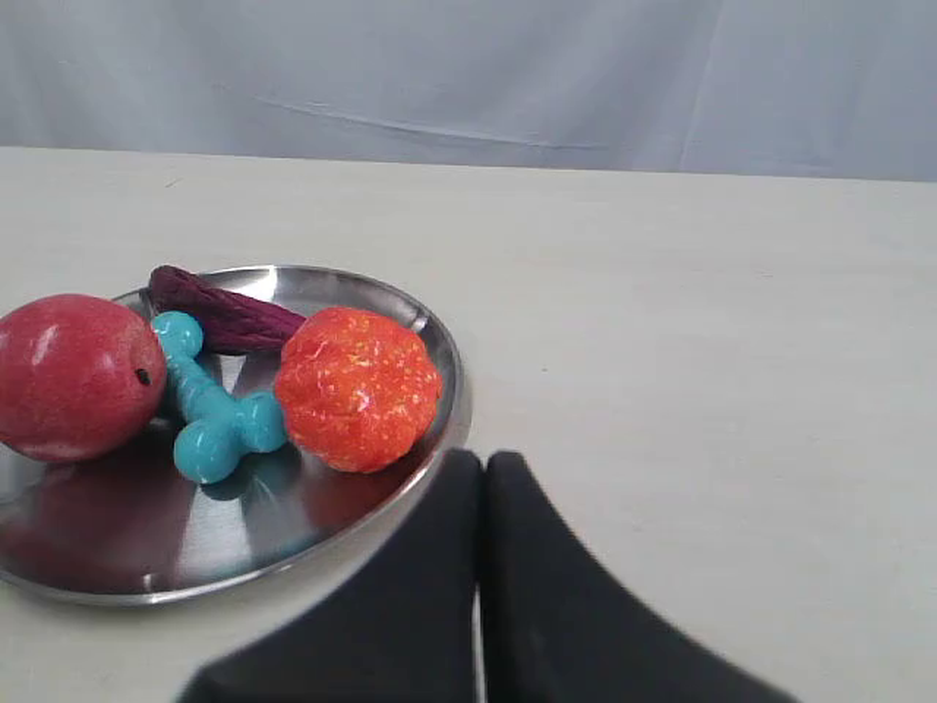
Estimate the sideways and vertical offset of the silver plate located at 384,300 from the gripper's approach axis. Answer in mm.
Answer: The sideways and vertical offset from the gripper's axis to the silver plate located at 384,300 is 52 millimeters left and 77 millimeters down.
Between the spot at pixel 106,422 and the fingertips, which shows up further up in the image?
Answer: The spot at pixel 106,422 is further up in the image.
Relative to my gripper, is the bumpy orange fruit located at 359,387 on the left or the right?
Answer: Left!
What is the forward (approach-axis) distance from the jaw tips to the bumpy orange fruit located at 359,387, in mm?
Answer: About 203 millimeters.
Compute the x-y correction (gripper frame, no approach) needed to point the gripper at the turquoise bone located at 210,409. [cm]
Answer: To line the gripper up with the turquoise bone located at 210,409 in its own frame, it should move 12.8 centimeters left and 9.4 centimeters down.
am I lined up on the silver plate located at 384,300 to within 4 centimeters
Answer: No
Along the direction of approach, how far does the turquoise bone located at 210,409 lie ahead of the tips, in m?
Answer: 0.226 meters ahead.
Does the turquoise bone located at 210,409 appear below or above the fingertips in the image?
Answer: In the image, the turquoise bone located at 210,409 is above the fingertips.
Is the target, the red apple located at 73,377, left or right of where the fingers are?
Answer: The answer is left.
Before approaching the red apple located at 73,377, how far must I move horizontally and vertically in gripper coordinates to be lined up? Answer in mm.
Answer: In the end effector's frame, pointing the fingers straight at the red apple located at 73,377 calls for a shift of 172 millimeters left and 60 millimeters down.
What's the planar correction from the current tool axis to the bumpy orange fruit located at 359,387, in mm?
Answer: To line the gripper up with the bumpy orange fruit located at 359,387 in its own frame, it should move 49 millimeters left and 71 millimeters down.
